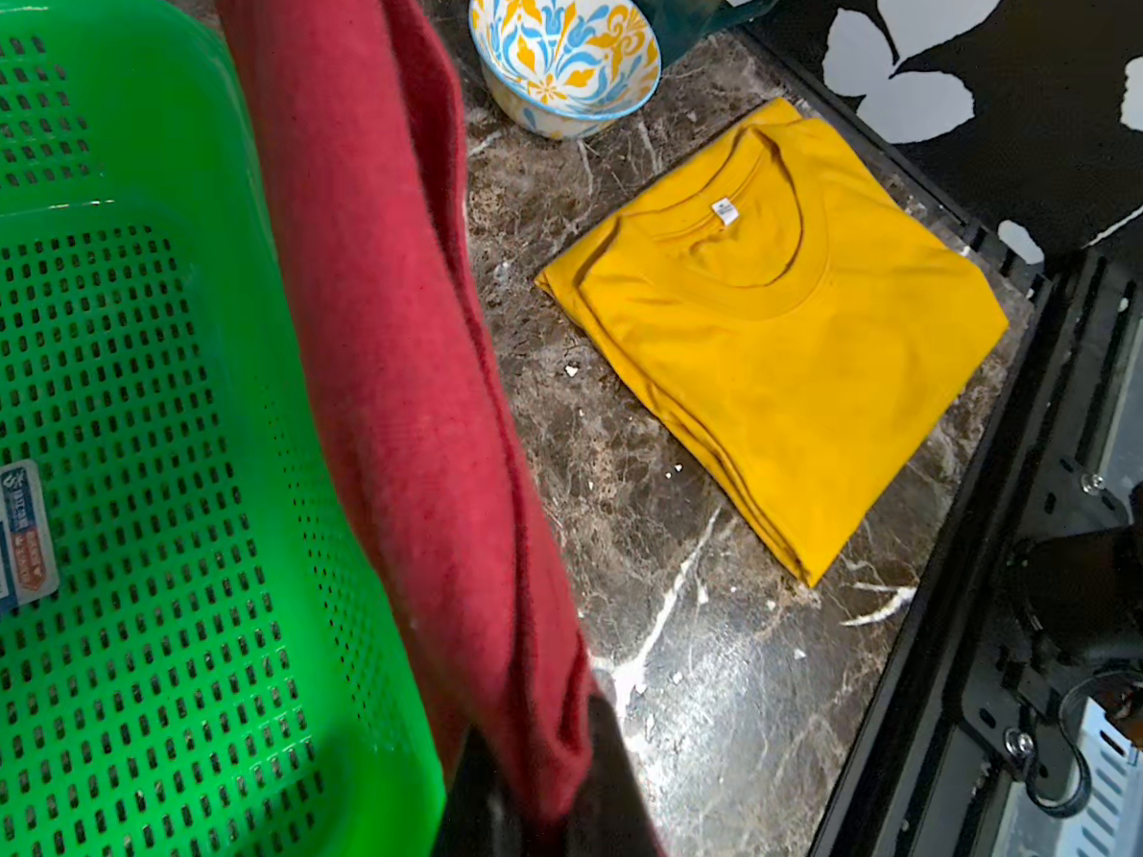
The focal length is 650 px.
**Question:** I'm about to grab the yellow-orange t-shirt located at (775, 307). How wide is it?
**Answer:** 9.0 inches

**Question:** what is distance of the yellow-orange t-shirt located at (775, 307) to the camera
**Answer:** 16.6 inches

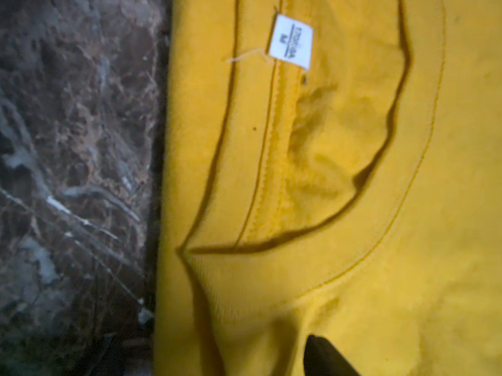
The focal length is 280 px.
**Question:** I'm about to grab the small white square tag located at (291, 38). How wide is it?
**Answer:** 0.6 inches

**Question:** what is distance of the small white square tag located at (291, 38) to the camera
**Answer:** 4.0 inches

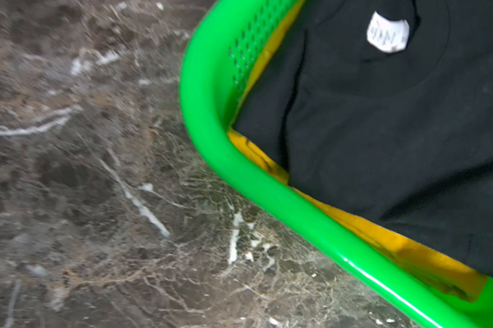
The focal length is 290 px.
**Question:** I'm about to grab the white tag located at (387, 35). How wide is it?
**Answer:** 1.2 inches

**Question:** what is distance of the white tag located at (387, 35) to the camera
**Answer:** 8.4 inches

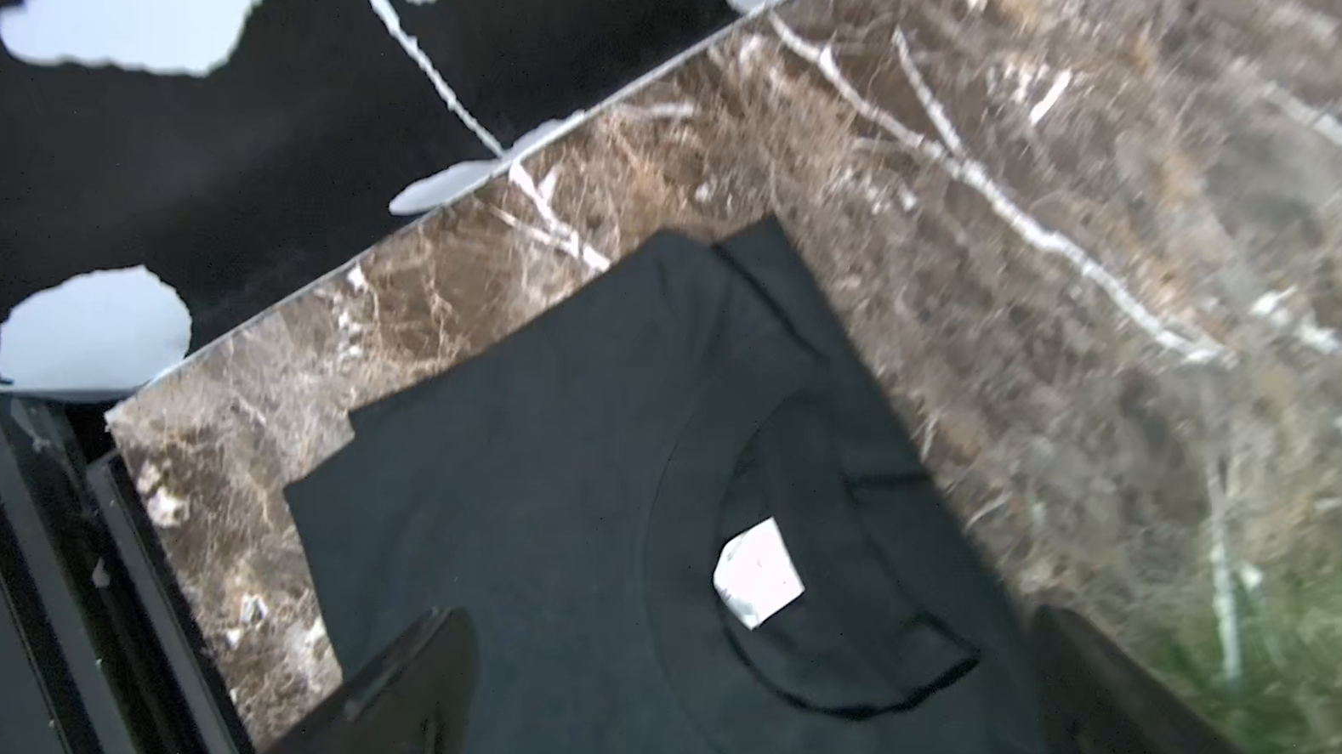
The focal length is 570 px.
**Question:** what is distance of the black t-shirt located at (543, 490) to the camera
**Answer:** 9.0 inches

